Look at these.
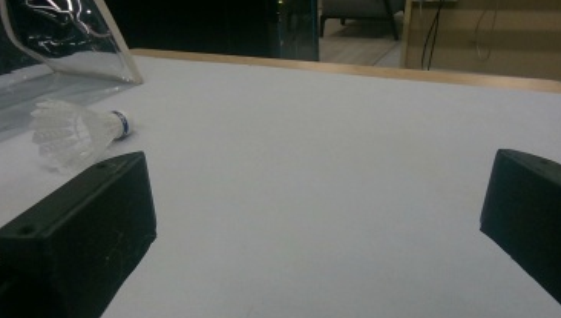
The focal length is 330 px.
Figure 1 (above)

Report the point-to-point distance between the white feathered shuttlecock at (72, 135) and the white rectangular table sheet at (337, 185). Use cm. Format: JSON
{"estimate_cm": 24.0}
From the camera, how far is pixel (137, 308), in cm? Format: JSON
{"estimate_cm": 17.3}
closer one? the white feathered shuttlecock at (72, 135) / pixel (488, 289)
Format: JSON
{"estimate": "pixel (488, 289)"}
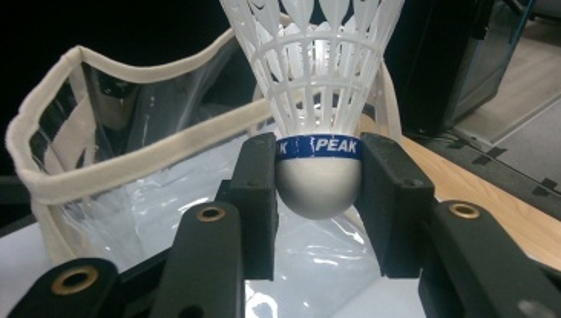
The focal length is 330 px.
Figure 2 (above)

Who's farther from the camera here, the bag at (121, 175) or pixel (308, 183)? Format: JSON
{"estimate": "bag at (121, 175)"}
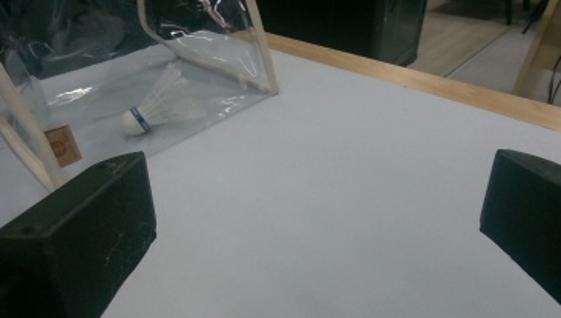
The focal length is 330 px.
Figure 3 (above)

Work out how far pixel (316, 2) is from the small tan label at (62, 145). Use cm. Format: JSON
{"estimate_cm": 129.1}
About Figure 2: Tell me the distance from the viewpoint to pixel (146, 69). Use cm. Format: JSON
{"estimate_cm": 23.6}
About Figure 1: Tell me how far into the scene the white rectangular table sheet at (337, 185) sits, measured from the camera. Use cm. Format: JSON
{"estimate_cm": 23.9}
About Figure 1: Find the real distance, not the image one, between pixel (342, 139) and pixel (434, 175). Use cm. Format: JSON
{"estimate_cm": 8.9}
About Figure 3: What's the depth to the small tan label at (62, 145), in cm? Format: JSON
{"estimate_cm": 26.5}
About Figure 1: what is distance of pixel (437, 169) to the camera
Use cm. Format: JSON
{"estimate_cm": 23.8}
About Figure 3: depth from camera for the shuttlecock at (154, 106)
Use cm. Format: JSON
{"estimate_cm": 35.4}
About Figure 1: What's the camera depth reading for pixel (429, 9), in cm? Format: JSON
{"estimate_cm": 134.2}
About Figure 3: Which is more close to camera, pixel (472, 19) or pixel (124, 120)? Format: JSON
{"estimate": "pixel (124, 120)"}
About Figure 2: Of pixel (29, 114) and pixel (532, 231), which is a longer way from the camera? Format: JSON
{"estimate": "pixel (532, 231)"}
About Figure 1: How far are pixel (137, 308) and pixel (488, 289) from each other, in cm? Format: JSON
{"estimate_cm": 17.7}
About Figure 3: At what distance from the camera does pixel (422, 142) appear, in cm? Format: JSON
{"estimate_cm": 31.3}
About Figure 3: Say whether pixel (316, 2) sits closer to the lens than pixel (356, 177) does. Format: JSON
{"estimate": false}
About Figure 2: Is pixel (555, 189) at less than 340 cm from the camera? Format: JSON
{"estimate": true}
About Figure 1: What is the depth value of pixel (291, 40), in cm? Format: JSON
{"estimate_cm": 187.9}
